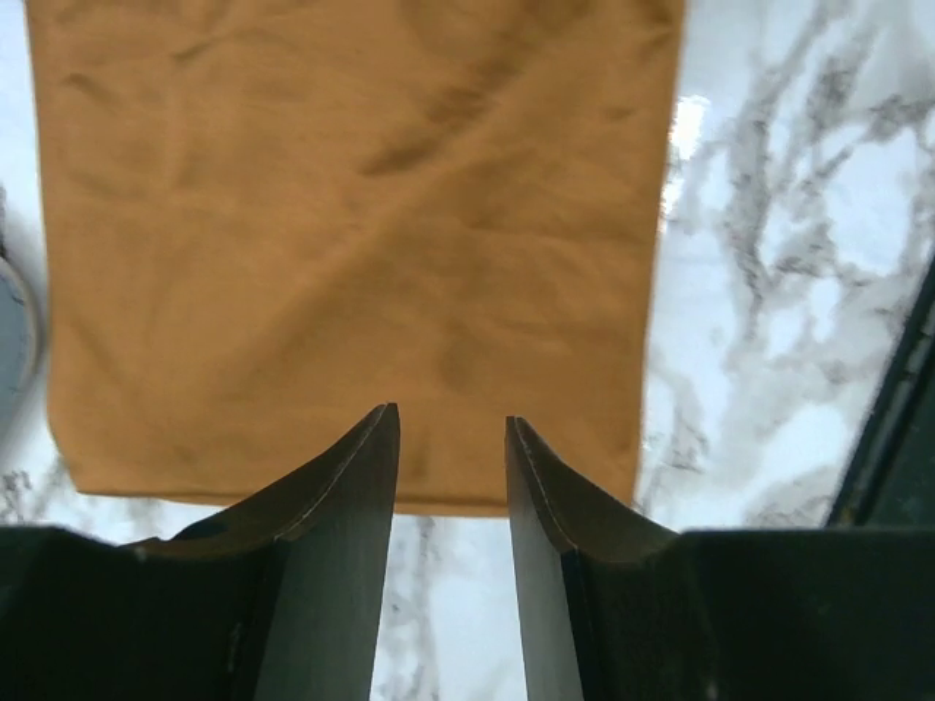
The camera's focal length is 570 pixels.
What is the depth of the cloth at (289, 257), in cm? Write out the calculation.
True size ≈ 24.9 cm
Edges: (48, 257), (652, 257)
Size in pixels = 652 − 48 = 604 px
Distance = focal length × true size / size in pixels = 570 × 24.9 / 604 = 23.5 cm
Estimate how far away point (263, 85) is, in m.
0.224
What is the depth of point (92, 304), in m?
0.239
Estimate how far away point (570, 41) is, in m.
0.218
